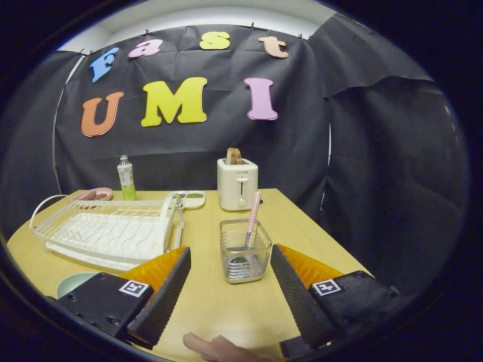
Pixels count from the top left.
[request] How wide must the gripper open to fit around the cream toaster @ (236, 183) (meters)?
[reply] 0.131 meters
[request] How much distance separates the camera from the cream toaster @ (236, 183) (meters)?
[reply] 0.508 meters
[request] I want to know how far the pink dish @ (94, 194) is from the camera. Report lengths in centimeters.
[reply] 57.6 centimeters
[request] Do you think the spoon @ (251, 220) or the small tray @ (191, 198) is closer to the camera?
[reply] the spoon
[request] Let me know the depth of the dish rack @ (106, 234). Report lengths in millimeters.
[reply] 321 millimeters
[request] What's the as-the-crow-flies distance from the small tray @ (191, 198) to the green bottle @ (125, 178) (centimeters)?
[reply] 28.1 centimeters
